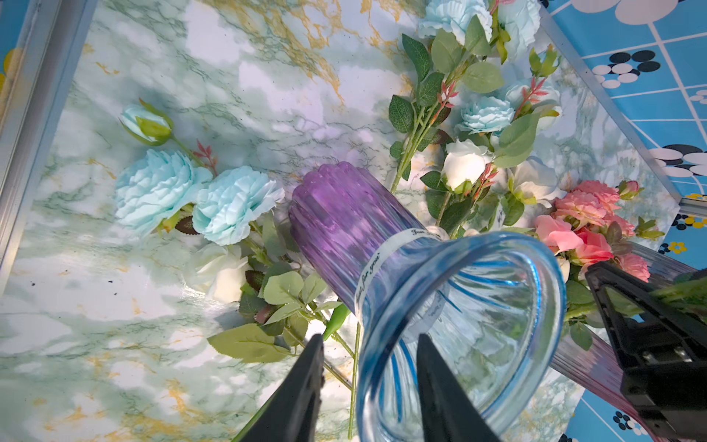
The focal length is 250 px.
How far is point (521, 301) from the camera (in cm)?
12.8
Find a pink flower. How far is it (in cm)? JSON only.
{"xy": [553, 231], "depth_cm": 40.6}
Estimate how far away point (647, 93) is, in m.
0.432
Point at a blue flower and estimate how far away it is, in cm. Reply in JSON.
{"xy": [241, 194], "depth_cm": 20.3}
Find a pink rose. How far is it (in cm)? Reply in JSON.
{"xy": [580, 204], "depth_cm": 41.5}
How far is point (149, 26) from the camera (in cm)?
19.9
